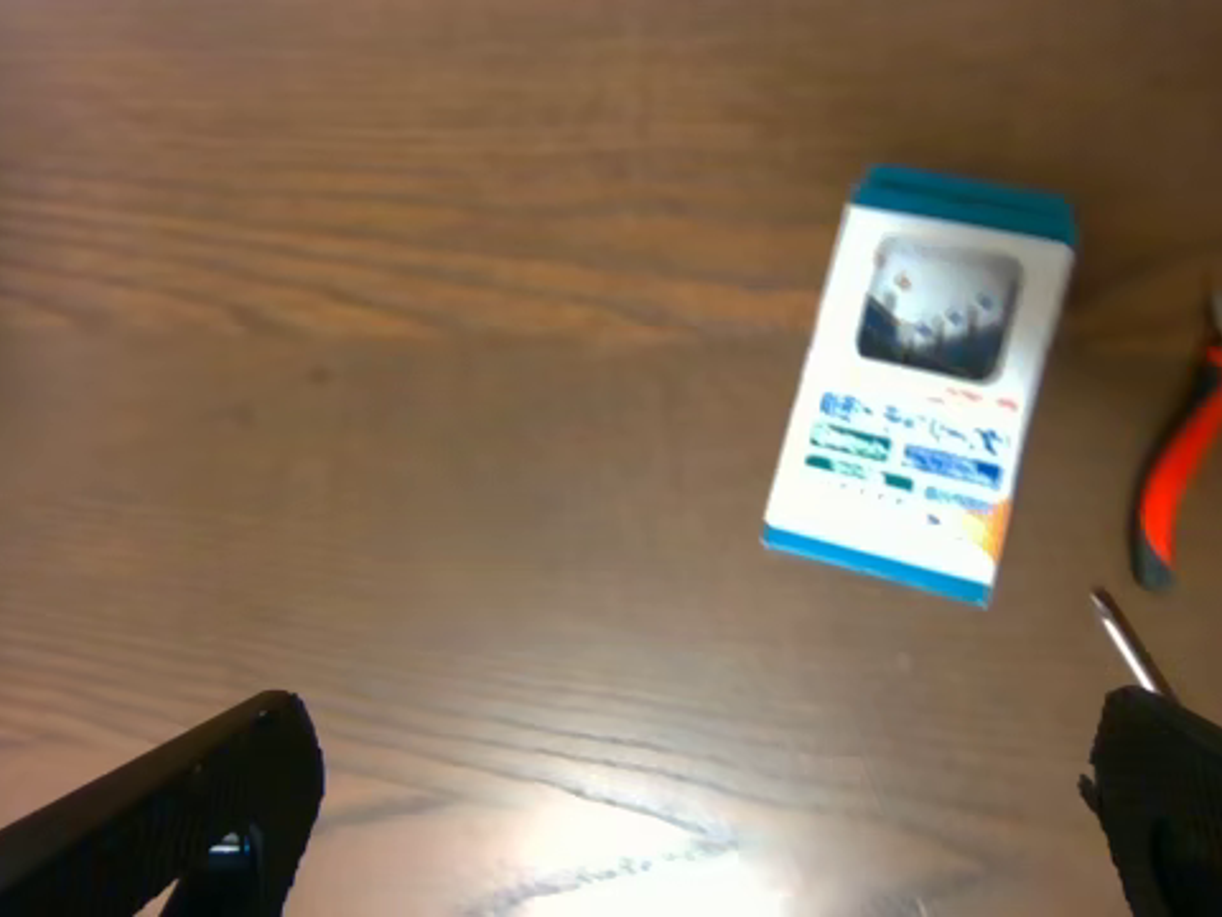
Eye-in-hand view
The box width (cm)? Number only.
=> 7.5
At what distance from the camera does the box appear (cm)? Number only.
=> 28.0
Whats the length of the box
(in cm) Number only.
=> 14.3
